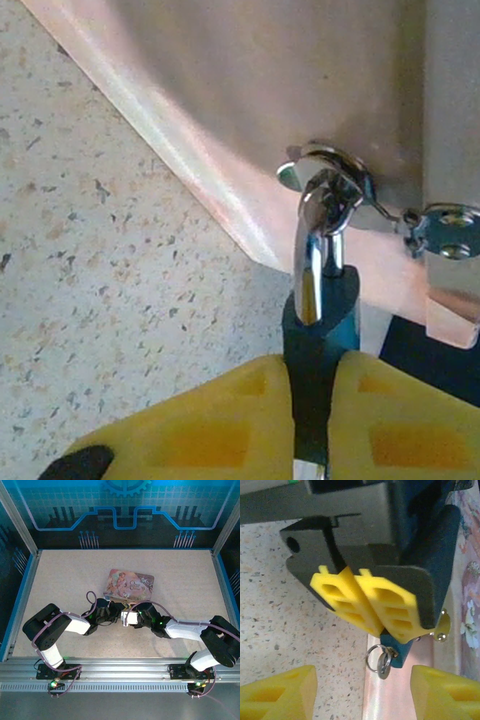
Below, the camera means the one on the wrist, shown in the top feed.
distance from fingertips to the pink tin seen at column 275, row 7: 6.0 centimeters.
